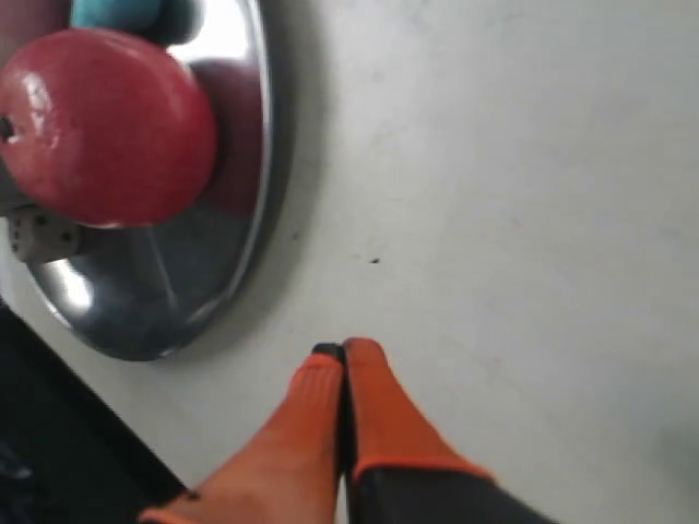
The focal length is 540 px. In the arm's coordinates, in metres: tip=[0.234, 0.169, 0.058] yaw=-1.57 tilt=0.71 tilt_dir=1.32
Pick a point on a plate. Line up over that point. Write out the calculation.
Plate: pixel (198, 284)
Going straight down, the gripper lands at: (477, 312)
Error right in the image ≈ -0.138 m
Error up in the image ≈ -0.017 m (measured in the arm's xy plane; from this camera angle, the point appears above the landing spot)
Image right, in the arm's axes = (cos(yaw), sin(yaw)) = (cos(-1.57), sin(-1.57)) = (0.001, -1.000)
Image up, in the arm's axes = (-sin(yaw), cos(yaw)) = (1.000, 0.001)
Move = error right × image right + error up × image up = -0.138 × (0.001, -1.000) + (-0.017) × (1.000, 0.001) = (-0.017, 0.138) m
Goal = tip + move = (0.234, 0.169) + (-0.017, 0.138) = (0.217, 0.307) m
Length of the move = √((-0.017)² + 0.138²) = 0.139 m
Lined up already (within 0.02 m)? 0.139 ≥ 0.02, so no
